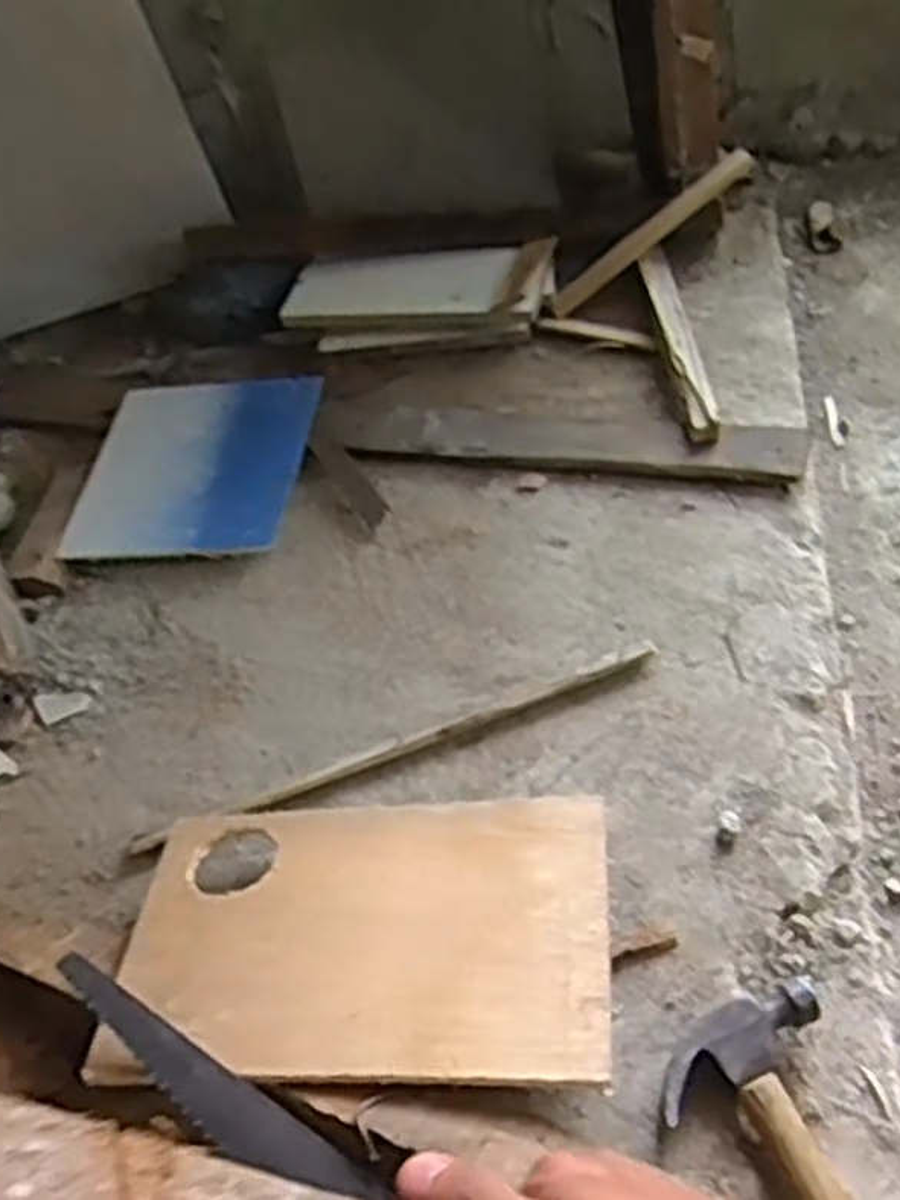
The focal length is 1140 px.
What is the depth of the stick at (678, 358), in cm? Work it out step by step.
Edge pixels: (649, 251), (709, 446)
Physical span ≈ 21.3 cm
Apparent span = √((709 − 649)² + (446 − 251)²) = 204 px
Distance from the camera = focal length × physical span / apparent span = 1140 × 21.3 / 204 = 119.0 cm
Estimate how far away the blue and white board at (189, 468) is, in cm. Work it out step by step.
Edge pixels: (57, 556), (322, 380)
Physical span ≈ 33.0 cm
Apparent span = √((322 − 57)² + (556 − 380)²) = 318 px
Distance from the camera = focal length × physical span / apparent span = 1140 × 33.0 / 318 = 118.3 cm
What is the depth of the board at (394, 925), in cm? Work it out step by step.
Edge pixels: (115, 968), (609, 968)
Physical span ≈ 34.2 cm
Apparent span = 609 − 115 = 494 px
Distance from the camera = focal length × physical span / apparent span = 1140 × 34.2 / 494 = 78.9 cm
